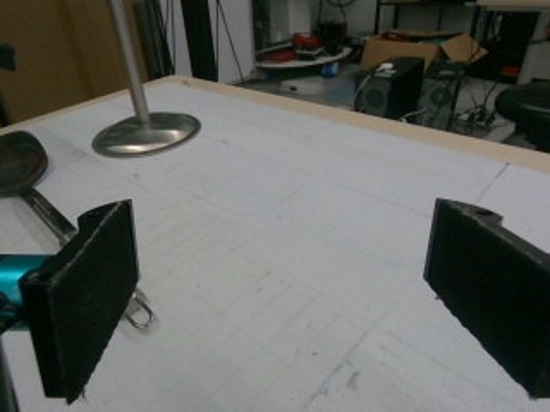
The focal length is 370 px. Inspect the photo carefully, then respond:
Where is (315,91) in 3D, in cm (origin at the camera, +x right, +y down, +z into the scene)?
(25.6, -74.1, 245.0)

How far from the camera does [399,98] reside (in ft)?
5.489

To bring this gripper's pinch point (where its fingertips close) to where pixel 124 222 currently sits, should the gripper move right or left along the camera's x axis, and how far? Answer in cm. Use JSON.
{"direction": "left", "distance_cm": 3.8}

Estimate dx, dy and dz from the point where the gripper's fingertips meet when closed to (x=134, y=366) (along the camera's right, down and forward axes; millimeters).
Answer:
(-80, 87, 96)

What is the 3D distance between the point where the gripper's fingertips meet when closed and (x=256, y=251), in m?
0.179

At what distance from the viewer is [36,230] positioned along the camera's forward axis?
32.5cm

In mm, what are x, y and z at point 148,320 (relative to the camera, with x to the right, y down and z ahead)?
(-82, 74, 237)

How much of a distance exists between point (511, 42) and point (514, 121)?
4.860 ft

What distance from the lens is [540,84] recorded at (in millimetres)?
1160

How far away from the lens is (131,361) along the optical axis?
212 millimetres

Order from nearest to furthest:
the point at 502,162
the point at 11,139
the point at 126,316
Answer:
1. the point at 126,316
2. the point at 502,162
3. the point at 11,139

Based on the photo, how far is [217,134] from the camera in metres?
0.486

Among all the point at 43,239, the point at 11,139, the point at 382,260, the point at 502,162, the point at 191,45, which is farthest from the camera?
the point at 191,45

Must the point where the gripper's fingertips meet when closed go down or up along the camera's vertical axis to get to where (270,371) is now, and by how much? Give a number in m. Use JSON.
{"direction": "down", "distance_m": 0.084}

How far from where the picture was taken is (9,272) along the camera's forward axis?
0.231ft

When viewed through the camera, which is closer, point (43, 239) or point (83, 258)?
point (83, 258)

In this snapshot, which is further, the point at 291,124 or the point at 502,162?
the point at 291,124

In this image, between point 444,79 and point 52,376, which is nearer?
point 52,376

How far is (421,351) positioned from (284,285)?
0.091m

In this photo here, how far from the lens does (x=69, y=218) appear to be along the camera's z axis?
338 millimetres

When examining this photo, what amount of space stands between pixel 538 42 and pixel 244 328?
182.2 centimetres

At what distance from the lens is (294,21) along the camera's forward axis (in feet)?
9.183

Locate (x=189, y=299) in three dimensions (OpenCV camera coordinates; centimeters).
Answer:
(-5.8, 6.4, 25.1)

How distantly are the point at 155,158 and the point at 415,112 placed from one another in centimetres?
153.0

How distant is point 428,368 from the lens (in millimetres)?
205

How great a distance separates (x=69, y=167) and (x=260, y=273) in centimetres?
30.4

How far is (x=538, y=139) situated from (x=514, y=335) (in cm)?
119.7
